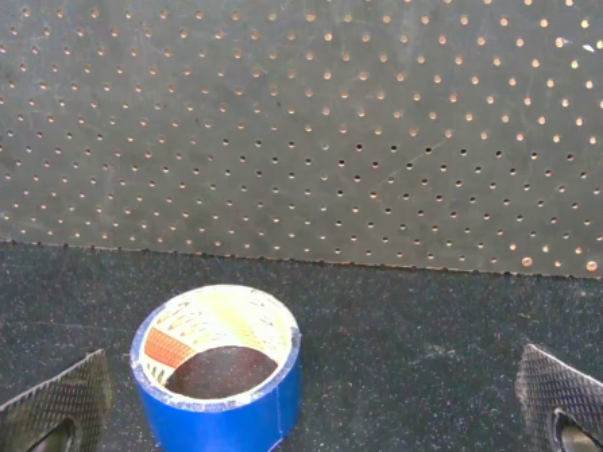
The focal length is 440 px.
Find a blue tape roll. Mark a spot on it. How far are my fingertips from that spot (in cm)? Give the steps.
Where the fingertips would meet: at (316, 354), depth ≈ 9.9 cm
Blue tape roll: at (238, 425), depth ≈ 22.0 cm
Ahead = object depth - fingertip depth = 22.0 - 9.9 = 12.1 cm
Right of the fingertips ≈ -3.9 cm
Down from the fingertips ≈ 7.3 cm
Total distance = √(ahead² + right² + down²) = √(12.1² + (-3.9)² + 7.3²) = 14.7 cm
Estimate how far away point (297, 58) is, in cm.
31.5
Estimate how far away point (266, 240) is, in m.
0.390
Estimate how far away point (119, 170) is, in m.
0.374
